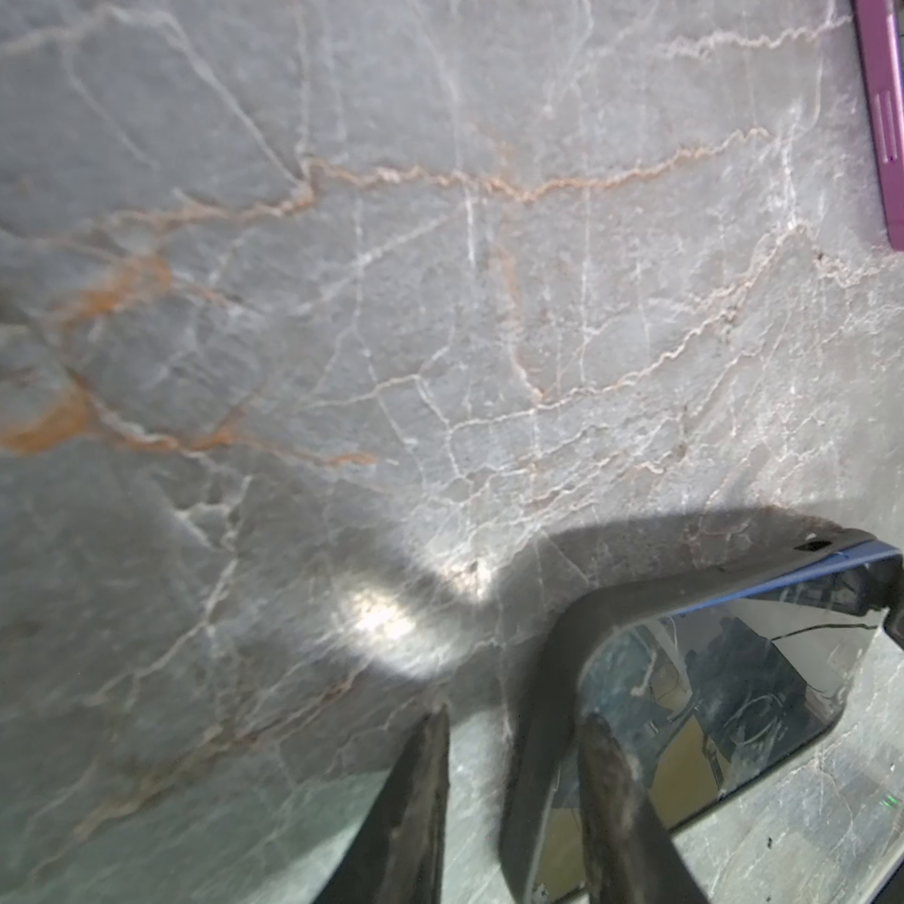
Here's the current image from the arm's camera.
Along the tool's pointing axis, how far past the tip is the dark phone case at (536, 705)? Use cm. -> 1.0cm.
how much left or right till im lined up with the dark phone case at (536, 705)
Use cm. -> Right 0.7cm.
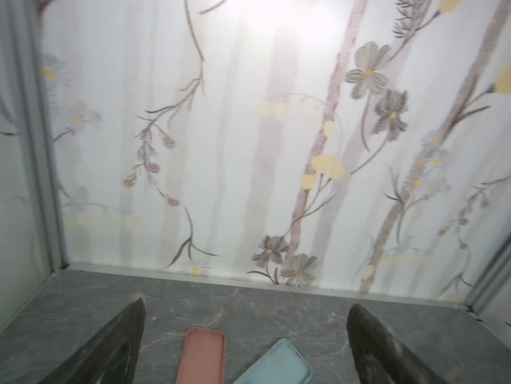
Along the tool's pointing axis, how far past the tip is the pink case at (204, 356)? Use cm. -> 15.6cm.
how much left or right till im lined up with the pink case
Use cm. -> Left 7.2cm.
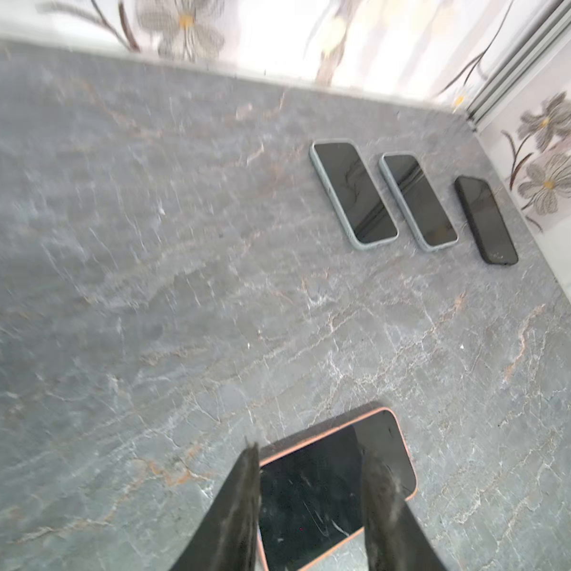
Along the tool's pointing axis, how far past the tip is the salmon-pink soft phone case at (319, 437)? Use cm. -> 12.6cm.
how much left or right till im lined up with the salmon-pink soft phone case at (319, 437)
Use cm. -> Right 0.8cm.
